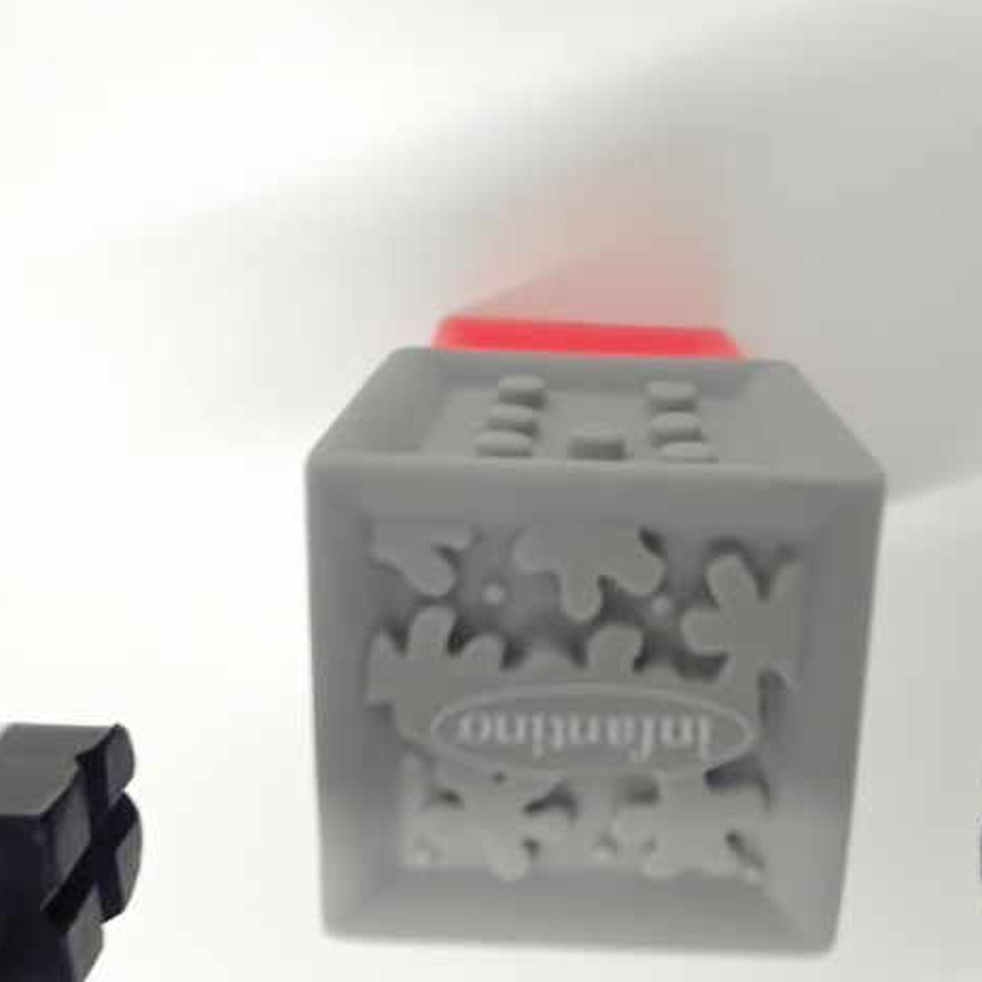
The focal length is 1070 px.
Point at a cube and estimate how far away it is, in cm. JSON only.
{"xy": [592, 567], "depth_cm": 10.6}
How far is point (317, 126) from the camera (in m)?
0.19
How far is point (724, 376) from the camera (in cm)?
15.3
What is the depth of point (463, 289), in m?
0.20
